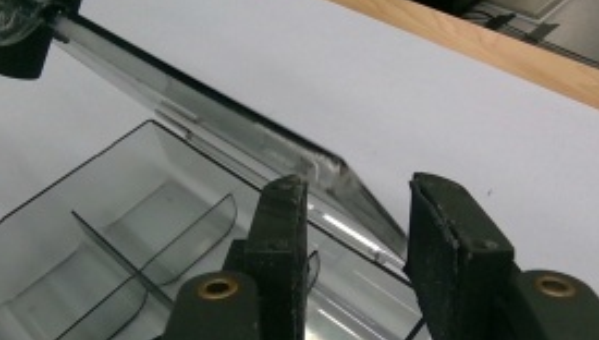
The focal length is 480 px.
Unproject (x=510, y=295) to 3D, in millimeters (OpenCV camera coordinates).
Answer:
(32, 19, 69)

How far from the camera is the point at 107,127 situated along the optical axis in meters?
0.344

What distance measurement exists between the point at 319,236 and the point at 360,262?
2.2 centimetres

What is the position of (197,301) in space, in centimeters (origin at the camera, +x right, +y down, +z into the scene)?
(-1.4, 1.8, 6.6)

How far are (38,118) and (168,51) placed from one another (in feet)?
0.367

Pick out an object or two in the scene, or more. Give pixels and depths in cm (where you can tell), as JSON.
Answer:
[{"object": "lid", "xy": [199, 103]}, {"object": "box", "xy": [35, 266], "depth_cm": 25.3}]

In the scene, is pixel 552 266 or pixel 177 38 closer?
pixel 552 266

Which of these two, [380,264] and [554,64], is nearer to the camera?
[380,264]

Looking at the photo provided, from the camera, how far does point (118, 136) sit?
337mm

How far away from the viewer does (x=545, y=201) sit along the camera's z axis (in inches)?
9.95

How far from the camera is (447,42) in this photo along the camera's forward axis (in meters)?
0.401

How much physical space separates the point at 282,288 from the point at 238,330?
0.014m

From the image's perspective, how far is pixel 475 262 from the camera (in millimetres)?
70

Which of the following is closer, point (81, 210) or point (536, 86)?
point (81, 210)

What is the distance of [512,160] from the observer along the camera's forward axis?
277 millimetres

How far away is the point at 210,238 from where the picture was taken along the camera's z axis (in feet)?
0.852

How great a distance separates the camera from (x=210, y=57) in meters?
0.392

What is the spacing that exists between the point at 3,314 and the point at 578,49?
1665 millimetres
